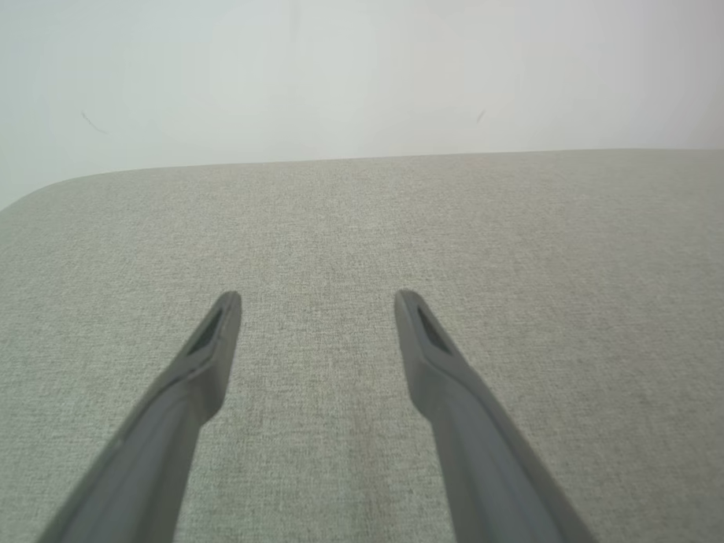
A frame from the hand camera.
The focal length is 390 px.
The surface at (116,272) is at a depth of twenty-five centimetres.
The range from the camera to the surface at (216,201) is thirty-four centimetres.
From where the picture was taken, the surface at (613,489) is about sixteen centimetres away.
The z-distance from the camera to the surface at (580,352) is twenty-one centimetres.
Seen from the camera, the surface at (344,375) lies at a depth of nineteen centimetres.
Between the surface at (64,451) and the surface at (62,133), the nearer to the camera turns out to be the surface at (64,451).
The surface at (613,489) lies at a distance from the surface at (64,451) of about twenty-four centimetres.
